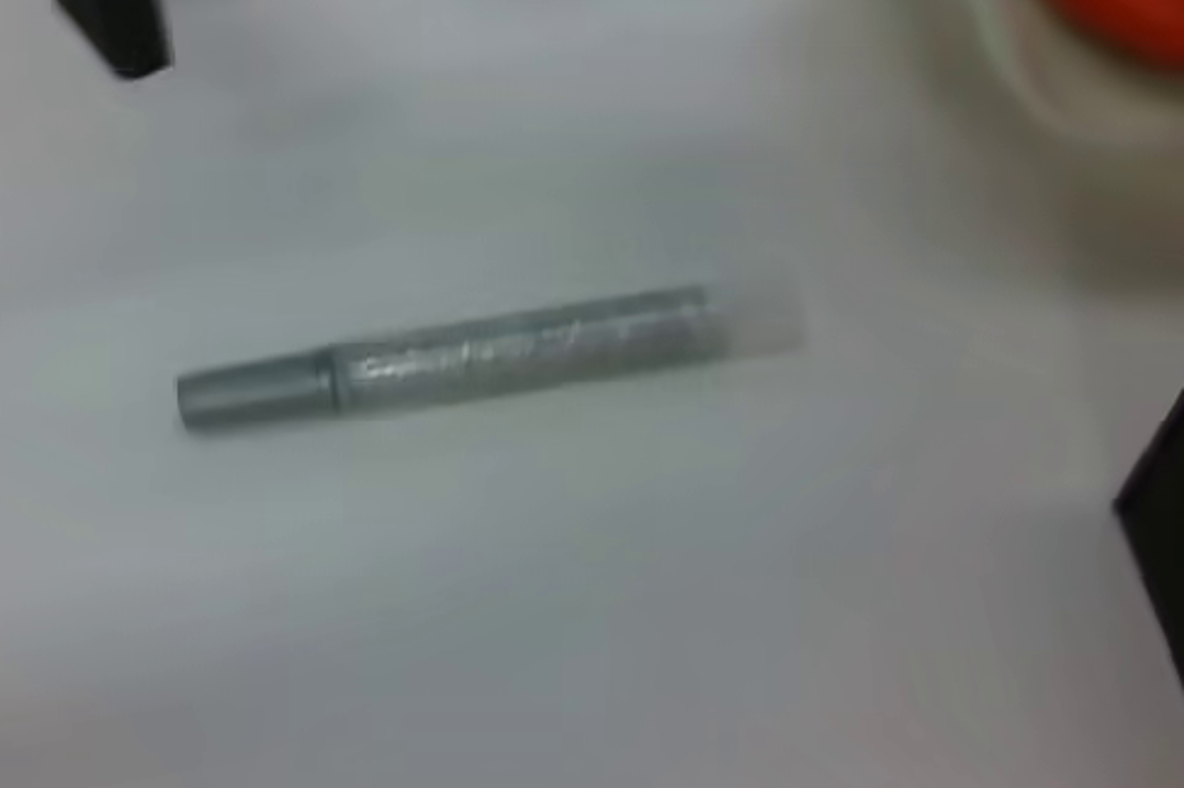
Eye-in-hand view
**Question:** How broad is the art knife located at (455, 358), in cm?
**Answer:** 1.6 cm

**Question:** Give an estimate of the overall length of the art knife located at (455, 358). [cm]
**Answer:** 13.1 cm

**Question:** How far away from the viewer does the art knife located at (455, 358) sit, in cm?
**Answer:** 30.2 cm

